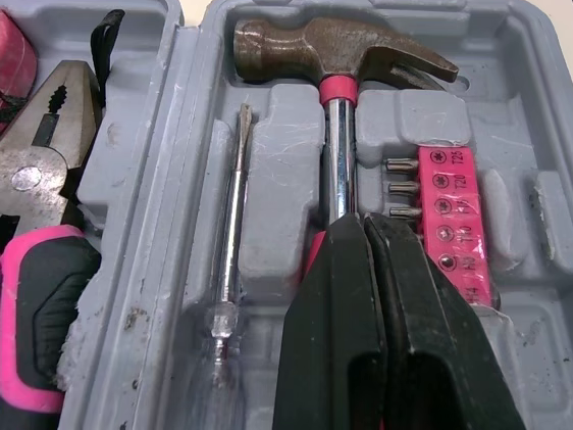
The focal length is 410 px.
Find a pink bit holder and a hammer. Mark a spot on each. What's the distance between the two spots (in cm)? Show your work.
Pink bit holder: pixel (449, 226), depth ≈ 10.7 cm
Hammer: pixel (336, 57), depth ≈ 13.0 cm
Difference in the image plane ≈ 6.0 cm
Depth difference = 13.0 - 10.7 = 2.3 cm
Total distance = √(difference in the image plane² + depth difference²) = √(6.0² + 2.3²) = 6.4 cm
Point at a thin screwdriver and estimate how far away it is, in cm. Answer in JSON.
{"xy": [235, 205], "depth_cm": 11.0}
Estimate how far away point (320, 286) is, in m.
0.070
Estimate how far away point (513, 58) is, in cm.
14.1
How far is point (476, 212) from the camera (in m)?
0.109
